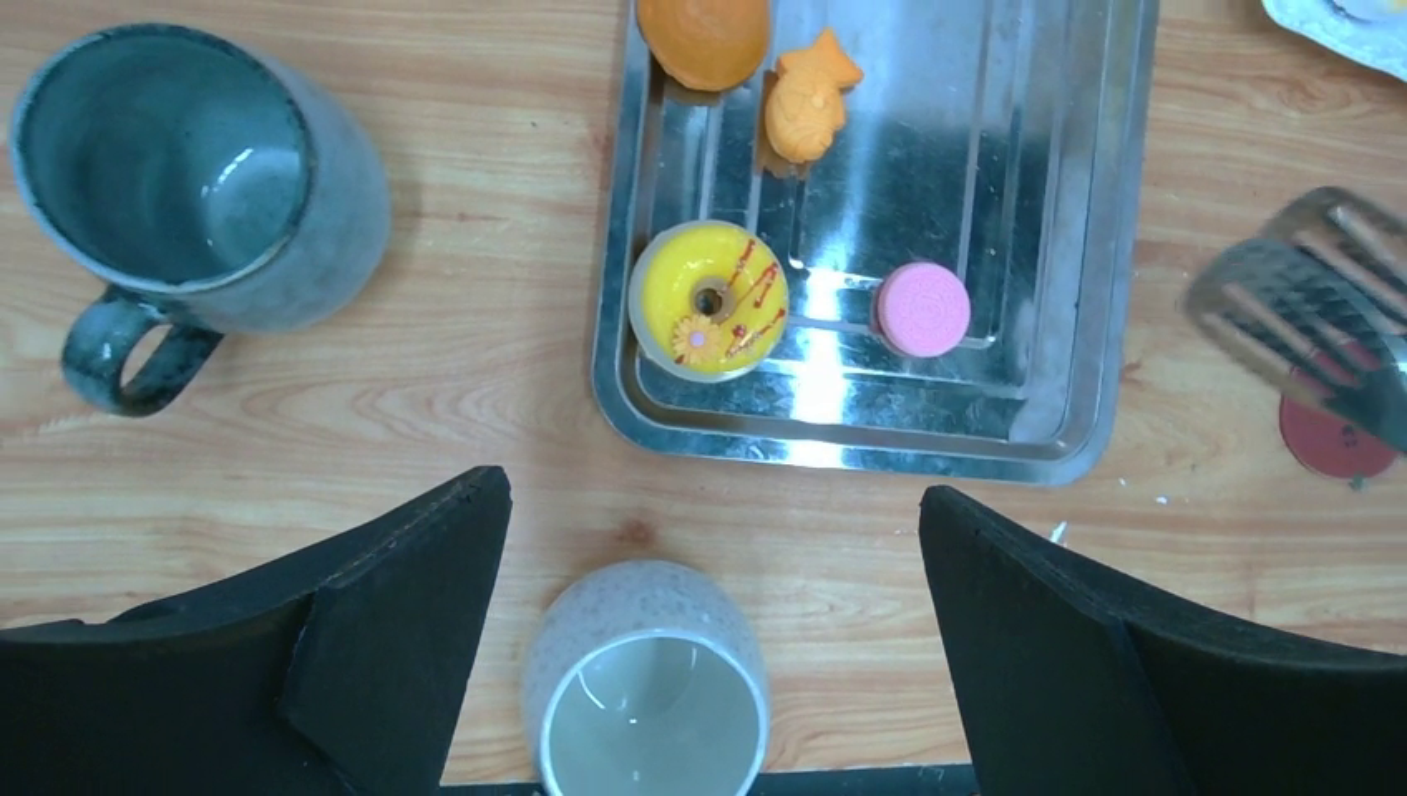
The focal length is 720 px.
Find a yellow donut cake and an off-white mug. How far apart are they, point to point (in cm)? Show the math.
Yellow donut cake: pixel (705, 281), depth ≈ 30.0 cm
Off-white mug: pixel (647, 713), depth ≈ 31.7 cm
Offset in the image plane ≈ 19.1 cm
Depth offset = 31.7 − 30.0 = 1.7 cm
Total distance = √(offset in the image plane² + depth offset²) = √(19.1² + 1.7²) = 19.2 cm
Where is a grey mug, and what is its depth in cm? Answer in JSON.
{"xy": [203, 174], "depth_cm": 27.9}
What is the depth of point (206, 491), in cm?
29.4
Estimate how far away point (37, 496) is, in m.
0.283
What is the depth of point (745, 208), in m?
0.331
